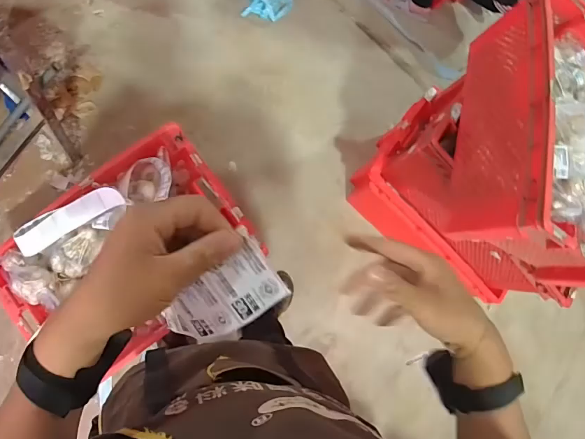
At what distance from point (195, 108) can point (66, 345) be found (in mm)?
1336

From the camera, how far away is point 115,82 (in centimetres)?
134.6

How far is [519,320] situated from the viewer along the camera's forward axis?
1.770 m

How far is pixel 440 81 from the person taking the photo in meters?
1.810

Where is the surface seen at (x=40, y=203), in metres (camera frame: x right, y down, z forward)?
(-0.813, -0.069, 1.226)

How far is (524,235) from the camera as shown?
62.9 cm

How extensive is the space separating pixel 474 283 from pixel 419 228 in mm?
272

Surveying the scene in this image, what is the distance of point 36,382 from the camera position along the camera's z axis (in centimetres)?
23.7

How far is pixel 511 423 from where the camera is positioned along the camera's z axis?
0.330 meters

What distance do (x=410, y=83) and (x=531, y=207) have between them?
124.6 centimetres

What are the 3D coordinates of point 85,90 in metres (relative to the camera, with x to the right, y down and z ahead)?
(-0.691, -0.453, 1.297)

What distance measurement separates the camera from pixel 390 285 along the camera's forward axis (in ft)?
1.162

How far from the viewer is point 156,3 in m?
1.392

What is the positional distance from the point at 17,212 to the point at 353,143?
121.9cm

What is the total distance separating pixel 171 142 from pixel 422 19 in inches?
54.97

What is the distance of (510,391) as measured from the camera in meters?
0.334

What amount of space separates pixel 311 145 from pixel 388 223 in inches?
16.71

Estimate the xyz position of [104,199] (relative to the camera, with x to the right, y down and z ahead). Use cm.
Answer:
(-45.2, -5.5, 97.0)
